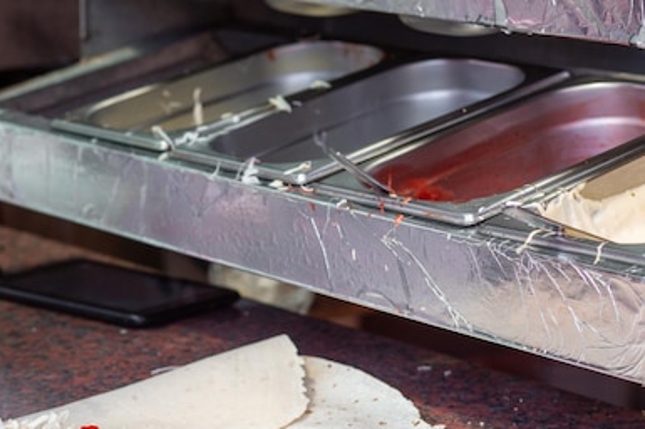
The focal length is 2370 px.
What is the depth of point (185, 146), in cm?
157.6
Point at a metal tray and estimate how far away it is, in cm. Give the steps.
Position in the image: (357, 119)
Edges: (180, 156), (521, 69)
Apparent size = sqrt((521 - 180)^2 + (156 - 69)^2) = 352 px
Actual size: about 24.6 cm
Distance = focal length * actual size / apparent size = 2370 * 24.6 / 352 = 165.6 cm
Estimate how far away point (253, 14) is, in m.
1.844
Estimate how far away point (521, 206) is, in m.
1.392
